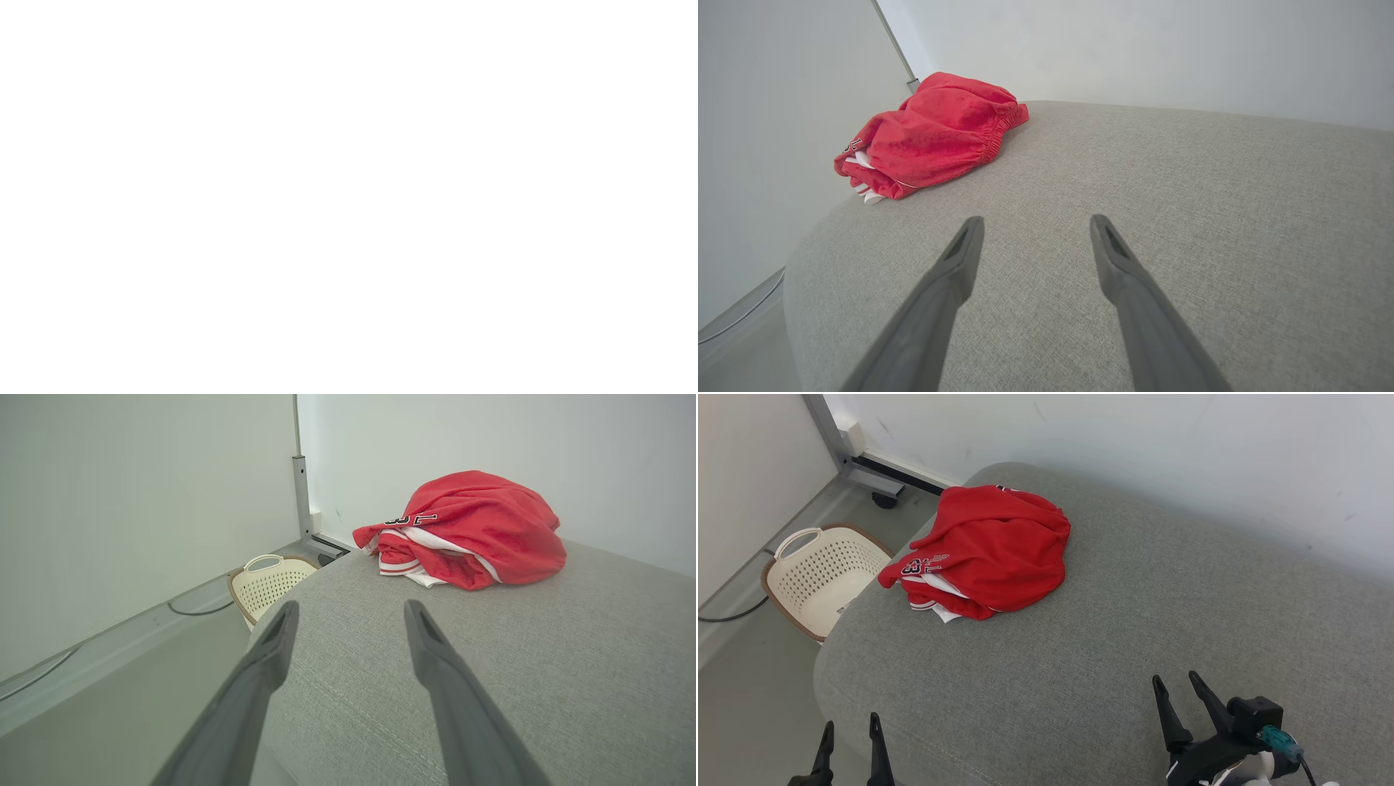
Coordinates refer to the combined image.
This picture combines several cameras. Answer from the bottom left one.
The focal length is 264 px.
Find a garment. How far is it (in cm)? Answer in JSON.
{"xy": [467, 530], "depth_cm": 29.0}
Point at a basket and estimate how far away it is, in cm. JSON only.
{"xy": [272, 582], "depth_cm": 82.4}
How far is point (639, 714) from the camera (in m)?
0.190
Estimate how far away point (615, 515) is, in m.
0.516
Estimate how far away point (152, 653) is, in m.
0.720
